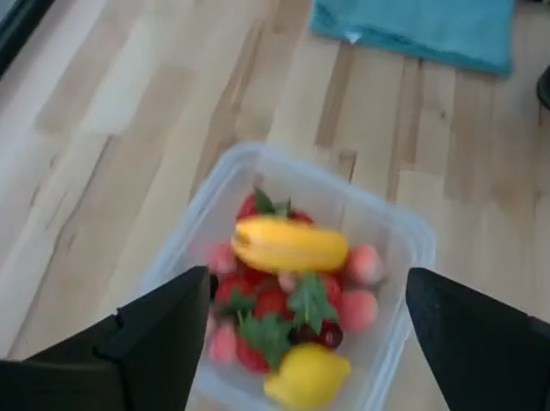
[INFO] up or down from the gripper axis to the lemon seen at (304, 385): down
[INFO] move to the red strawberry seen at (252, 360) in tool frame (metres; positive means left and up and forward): +0.027, -0.135, +0.125
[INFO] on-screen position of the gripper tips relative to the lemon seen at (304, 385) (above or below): above
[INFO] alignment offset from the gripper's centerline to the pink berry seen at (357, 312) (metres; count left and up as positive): -0.051, -0.111
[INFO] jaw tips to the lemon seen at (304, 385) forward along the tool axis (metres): 0.108
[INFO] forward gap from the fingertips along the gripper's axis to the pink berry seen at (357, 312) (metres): 0.150
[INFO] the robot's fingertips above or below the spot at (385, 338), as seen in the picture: above
